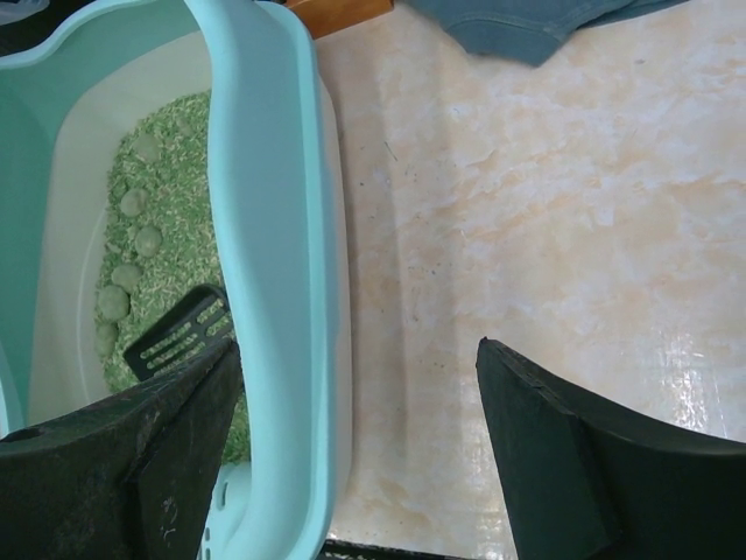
How far does the arm still need to advance before the fingertips are even with the litter box at pixel x=122, y=57? A rough figure will do.
Answer: About 36 cm
Which side of the fingers is the litter box at pixel x=122, y=57 on, and how far over? A rough figure will do.
Answer: Left 23 cm
How far sideways must you move the gripper to be aligned with the black slotted plastic scoop at pixel x=198, y=321? A rough figure will do.
Answer: Left 16 cm
From the camera, how far is the black slotted plastic scoop at pixel x=198, y=321? A rough figure will do.
Answer: About 44 cm
